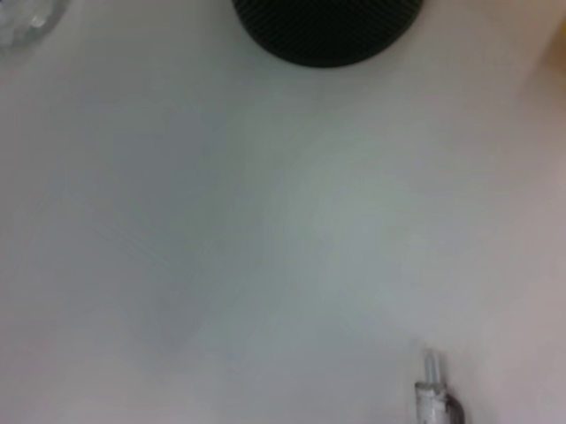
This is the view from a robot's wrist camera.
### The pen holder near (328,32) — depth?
0.202 metres

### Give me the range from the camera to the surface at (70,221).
0.212 metres

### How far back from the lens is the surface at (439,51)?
0.212 metres

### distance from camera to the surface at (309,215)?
0.205 metres

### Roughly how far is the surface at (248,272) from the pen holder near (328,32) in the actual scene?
0.096 metres

